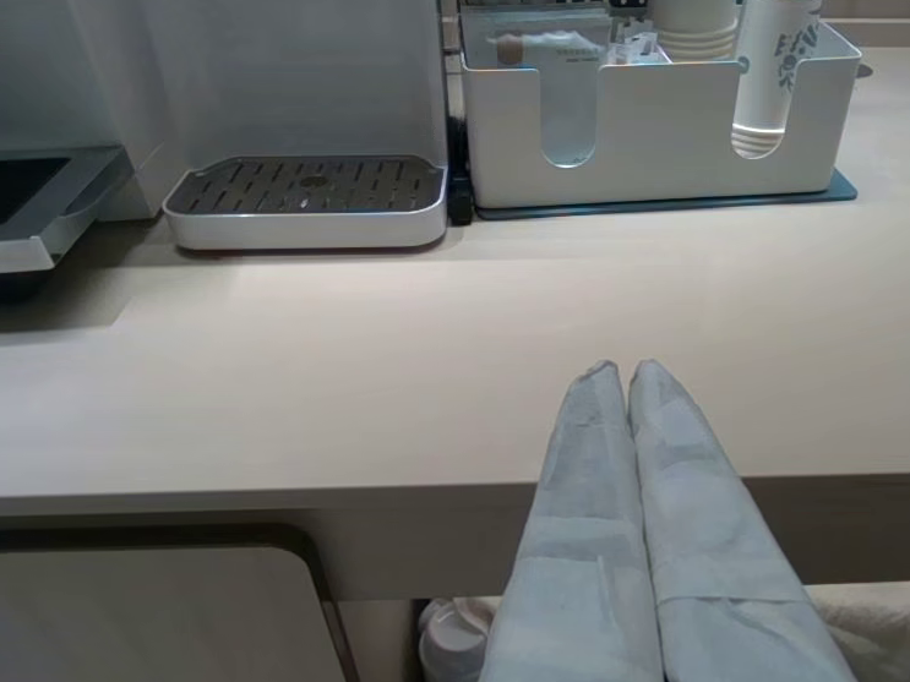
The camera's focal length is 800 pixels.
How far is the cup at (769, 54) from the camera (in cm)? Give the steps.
True span: about 4.8 cm
Opposite edges: (734, 51), (804, 58)
Apparent span = sqrt((804 - 734)^2 + (58 - 51)^2) = 70 px
Distance from the camera = focal length * true span / apparent span = 800 * 4.8 / 70 = 54.9 cm
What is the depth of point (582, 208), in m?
0.60
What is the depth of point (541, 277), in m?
0.53
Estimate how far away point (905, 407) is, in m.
0.43
